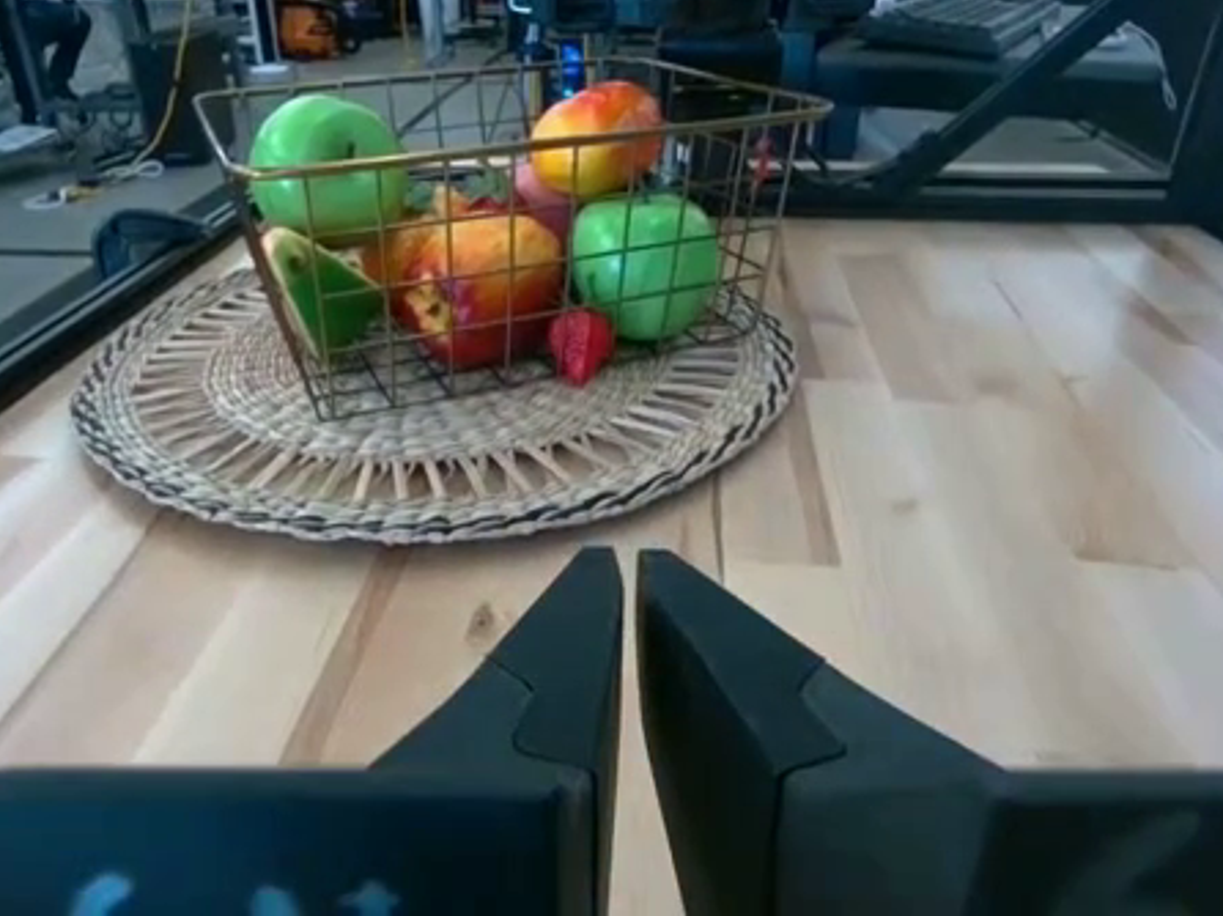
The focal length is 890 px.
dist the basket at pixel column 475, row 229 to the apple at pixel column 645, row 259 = 70 millimeters
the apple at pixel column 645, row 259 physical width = 61 millimeters
